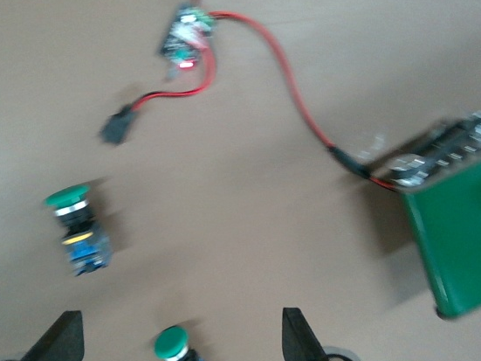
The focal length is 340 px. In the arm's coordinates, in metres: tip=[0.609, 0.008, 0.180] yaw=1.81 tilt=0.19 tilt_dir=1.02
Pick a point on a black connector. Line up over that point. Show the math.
Black connector: pixel (113, 133)
Spot straight below the gripper: (170, 209)
Gap right in the image ≈ -0.049 m
Gap up in the image ≈ 0.080 m
Image right, in the arm's axes = (cos(yaw), sin(yaw)) = (cos(1.81), sin(1.81)) = (-0.237, 0.972)
Image up, in the arm's axes = (-sin(yaw), cos(yaw)) = (-0.972, -0.237)
Move = gap right · image right + gap up · image up = -0.049 · (-0.237, 0.972) + 0.080 · (-0.972, -0.237) = (-0.066, -0.067) m
Goal = tip + move = (0.609, 0.008) + (-0.066, -0.067) = (0.543, -0.059) m
Distance to move = √((-0.066)² + (-0.067)²) = 0.094 m
Already lined up (within 0.02 m)? 0.094 ≥ 0.02, so no
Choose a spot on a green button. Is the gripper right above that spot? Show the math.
Green button: pixel (171, 342)
Spot straight below the gripper: (170, 209)
Gap right in the image ≈ -0.007 m
Gap up in the image ≈ -0.138 m
Image right, in the arm's axes = (cos(yaw), sin(yaw)) = (cos(1.81), sin(1.81)) = (-0.237, 0.972)
Image up, in the arm's axes = (-sin(yaw), cos(yaw)) = (-0.972, -0.237)
Move = gap right · image right + gap up · image up = -0.007 · (-0.237, 0.972) + (-0.138) · (-0.972, -0.237) = (0.136, 0.026) m
Goal = tip + move = (0.609, 0.008) + (0.136, 0.026) = (0.745, 0.034) m
Distance to move = √(0.136² + 0.026²) = 0.138 m
Lined up (within 0.02 m)? 0.138 ≥ 0.02, so no
